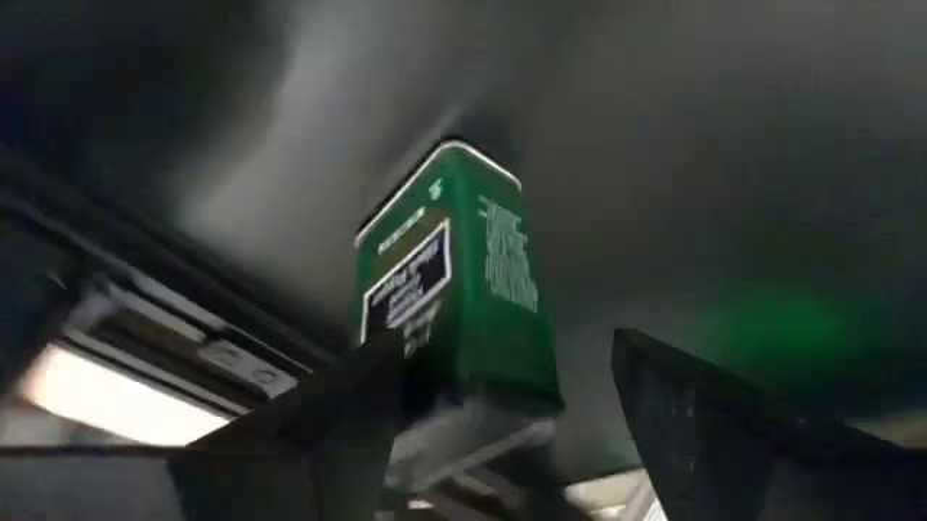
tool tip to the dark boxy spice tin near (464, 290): 0.019 m
